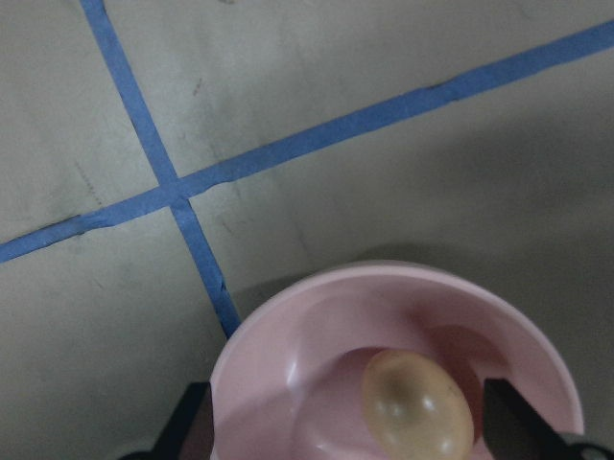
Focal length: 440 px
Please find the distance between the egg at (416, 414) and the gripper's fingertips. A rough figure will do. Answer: 4 cm
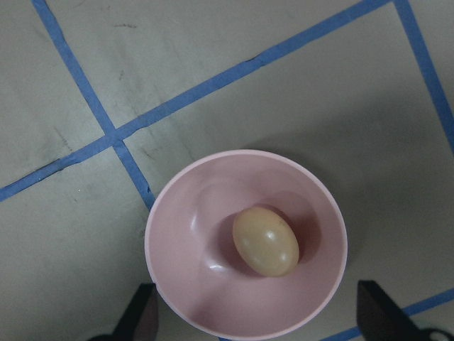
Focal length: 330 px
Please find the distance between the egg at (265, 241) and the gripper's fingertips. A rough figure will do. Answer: 8 cm
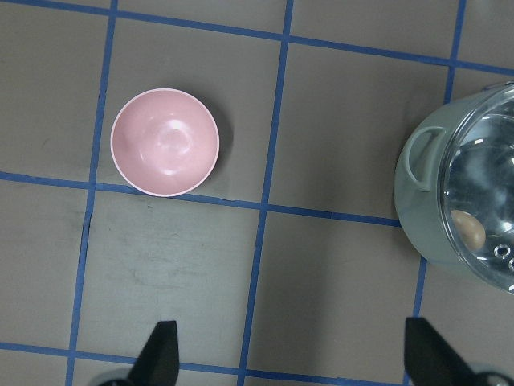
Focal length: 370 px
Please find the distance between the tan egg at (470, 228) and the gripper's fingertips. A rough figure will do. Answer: 43 cm
